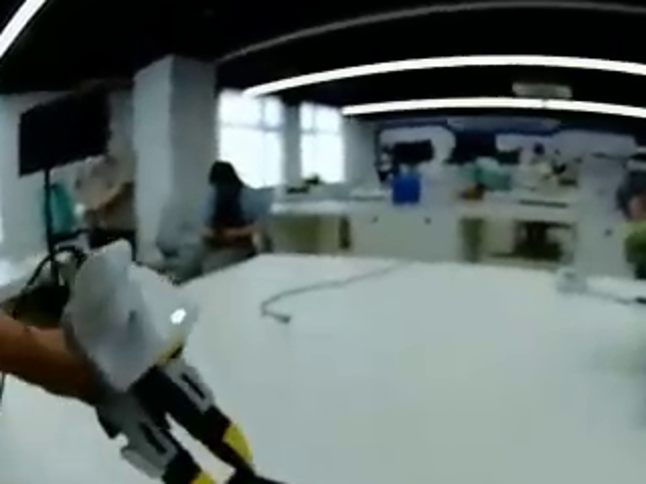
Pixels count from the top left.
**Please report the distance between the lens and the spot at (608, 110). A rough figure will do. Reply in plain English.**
The camera sees the spot at (608, 110) at a depth of 4.25 m.

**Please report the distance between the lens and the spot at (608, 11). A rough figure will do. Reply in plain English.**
The camera sees the spot at (608, 11) at a depth of 2.65 m.

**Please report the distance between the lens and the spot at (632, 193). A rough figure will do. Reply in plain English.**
The camera sees the spot at (632, 193) at a depth of 2.56 m.

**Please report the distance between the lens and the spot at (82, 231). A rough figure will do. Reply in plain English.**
The camera sees the spot at (82, 231) at a depth of 1.95 m.

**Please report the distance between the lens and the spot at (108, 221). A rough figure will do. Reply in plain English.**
The camera sees the spot at (108, 221) at a depth of 2.56 m.

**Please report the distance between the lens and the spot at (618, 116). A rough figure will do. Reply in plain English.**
The camera sees the spot at (618, 116) at a depth of 4.20 m.

